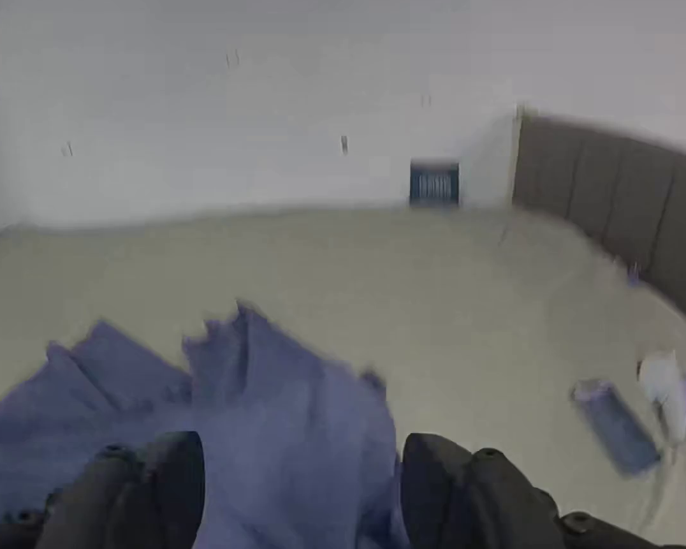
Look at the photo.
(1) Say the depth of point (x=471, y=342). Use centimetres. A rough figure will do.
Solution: About 49 cm from the camera.
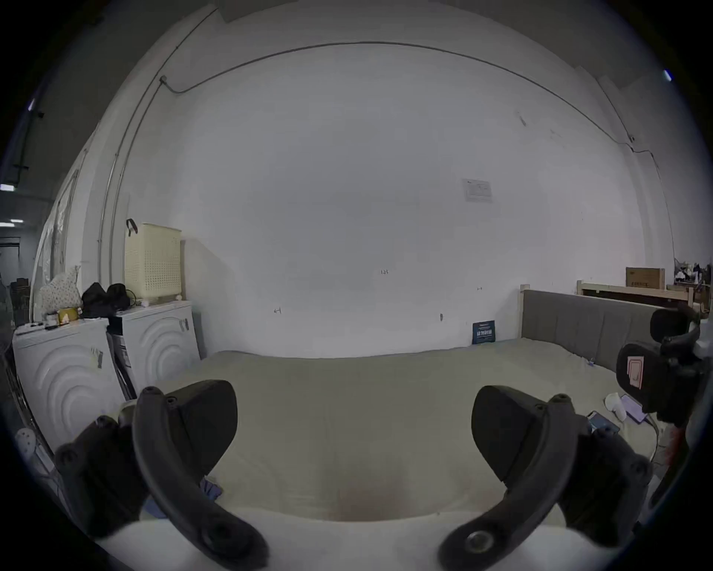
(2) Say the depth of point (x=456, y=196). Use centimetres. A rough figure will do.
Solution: About 116 cm from the camera.
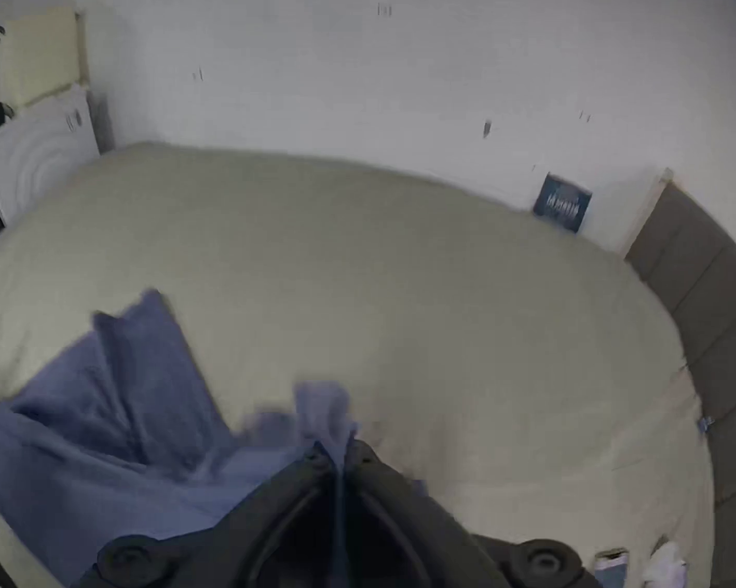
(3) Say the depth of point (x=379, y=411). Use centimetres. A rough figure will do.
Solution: About 30 cm from the camera.
